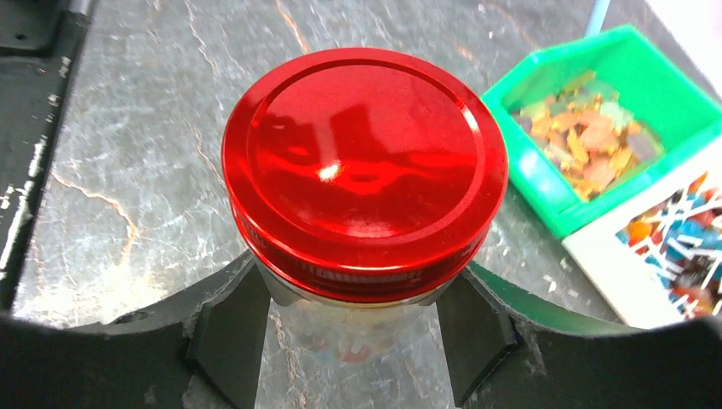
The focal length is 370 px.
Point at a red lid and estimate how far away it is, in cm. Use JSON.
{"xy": [364, 152], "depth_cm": 7.7}
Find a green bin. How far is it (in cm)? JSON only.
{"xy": [667, 102], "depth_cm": 31.4}
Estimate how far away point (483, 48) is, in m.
0.392
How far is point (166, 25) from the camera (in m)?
0.298
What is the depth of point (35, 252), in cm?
19.9
